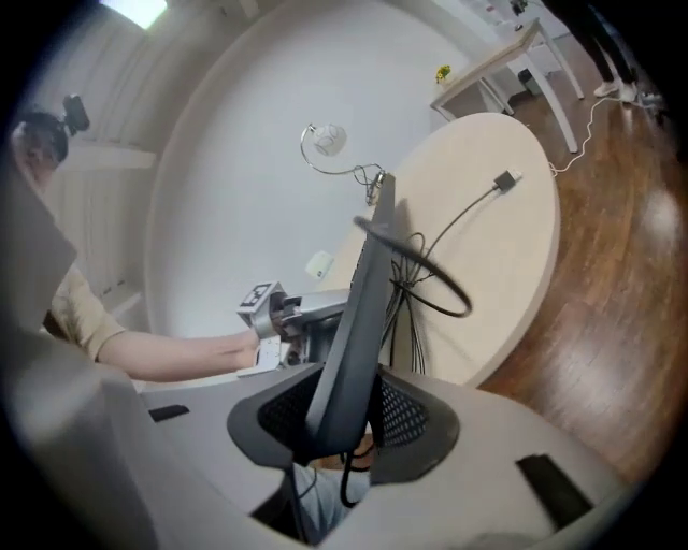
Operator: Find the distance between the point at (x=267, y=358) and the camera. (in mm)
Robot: 174 mm
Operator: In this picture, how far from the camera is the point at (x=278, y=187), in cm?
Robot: 64.2 cm
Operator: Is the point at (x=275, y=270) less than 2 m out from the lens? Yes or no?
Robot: yes
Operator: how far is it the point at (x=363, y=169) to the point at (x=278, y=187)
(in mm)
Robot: 378 mm
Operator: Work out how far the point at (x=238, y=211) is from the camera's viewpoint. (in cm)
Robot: 68.8 cm
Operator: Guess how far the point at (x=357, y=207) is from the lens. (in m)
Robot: 0.696 m
